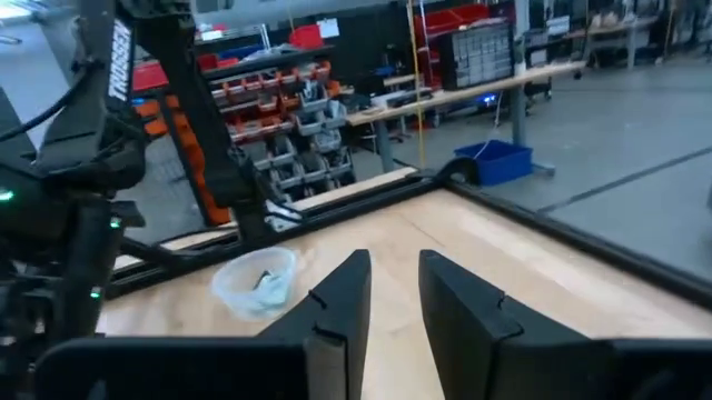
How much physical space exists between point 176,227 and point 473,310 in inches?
114.97

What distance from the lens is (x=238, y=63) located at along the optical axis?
2.078 meters

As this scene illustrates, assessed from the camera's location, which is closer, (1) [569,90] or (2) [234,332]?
(2) [234,332]

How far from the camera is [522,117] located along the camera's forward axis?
2.987m

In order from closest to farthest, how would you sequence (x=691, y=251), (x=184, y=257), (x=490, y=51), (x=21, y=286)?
1. (x=21, y=286)
2. (x=184, y=257)
3. (x=691, y=251)
4. (x=490, y=51)

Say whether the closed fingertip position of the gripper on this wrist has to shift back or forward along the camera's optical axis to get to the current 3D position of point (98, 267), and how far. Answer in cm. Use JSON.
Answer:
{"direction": "forward", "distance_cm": 19.1}

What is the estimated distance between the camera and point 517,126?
3.028 metres

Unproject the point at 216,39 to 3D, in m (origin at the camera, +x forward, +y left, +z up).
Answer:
(3.300, 1.309, 1.497)

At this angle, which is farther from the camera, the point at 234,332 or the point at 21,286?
the point at 234,332

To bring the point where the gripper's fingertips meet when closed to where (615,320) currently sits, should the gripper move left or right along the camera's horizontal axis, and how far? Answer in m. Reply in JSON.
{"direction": "right", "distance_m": 0.226}

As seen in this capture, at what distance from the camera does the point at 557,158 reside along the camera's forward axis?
9.872ft

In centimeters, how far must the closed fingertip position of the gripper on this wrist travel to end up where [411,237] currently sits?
44.7

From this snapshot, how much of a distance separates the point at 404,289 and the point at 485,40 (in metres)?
2.541

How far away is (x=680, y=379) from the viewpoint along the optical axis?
1.39 inches

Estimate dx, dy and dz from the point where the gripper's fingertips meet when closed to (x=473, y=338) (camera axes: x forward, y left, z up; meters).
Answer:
(-0.042, -0.011, -0.007)

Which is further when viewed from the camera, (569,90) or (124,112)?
(569,90)

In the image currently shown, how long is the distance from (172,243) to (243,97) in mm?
1603

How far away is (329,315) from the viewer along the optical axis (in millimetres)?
65

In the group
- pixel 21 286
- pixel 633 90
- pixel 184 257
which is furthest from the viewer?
pixel 633 90

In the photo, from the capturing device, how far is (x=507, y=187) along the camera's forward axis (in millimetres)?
2696

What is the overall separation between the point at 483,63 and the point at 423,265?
109.03 inches

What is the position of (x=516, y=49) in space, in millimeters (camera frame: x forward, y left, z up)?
(2597, -1155, 1105)

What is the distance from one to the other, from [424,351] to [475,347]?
29.9cm

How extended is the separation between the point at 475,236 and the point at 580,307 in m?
0.179

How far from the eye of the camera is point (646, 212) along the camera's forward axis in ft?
6.523

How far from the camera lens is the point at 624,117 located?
3.650 meters

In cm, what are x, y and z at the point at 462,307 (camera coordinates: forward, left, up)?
(7.2, -2.1, -2.1)
